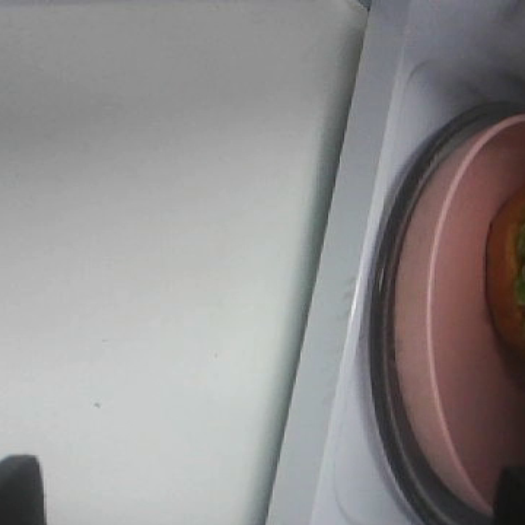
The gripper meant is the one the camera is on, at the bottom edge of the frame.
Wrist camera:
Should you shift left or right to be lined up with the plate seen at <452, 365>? Right
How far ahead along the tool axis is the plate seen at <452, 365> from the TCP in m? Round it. 0.24 m
